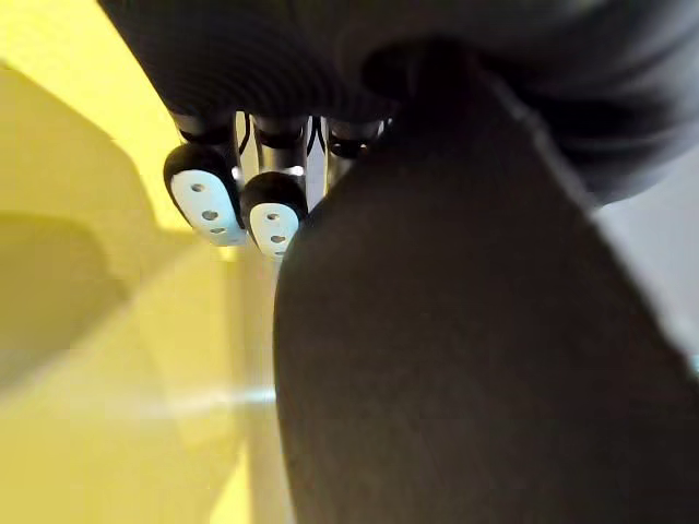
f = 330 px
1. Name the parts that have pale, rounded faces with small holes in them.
Robot gripper fingertips
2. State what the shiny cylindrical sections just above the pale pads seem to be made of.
They seem to be made of metal.
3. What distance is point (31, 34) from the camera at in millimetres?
About 122 millimeters.
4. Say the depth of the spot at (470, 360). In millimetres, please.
About 55 millimeters.
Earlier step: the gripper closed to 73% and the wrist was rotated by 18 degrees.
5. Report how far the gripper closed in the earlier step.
73%
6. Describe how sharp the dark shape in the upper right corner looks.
It is blurry, with streaks that look like motion blur.
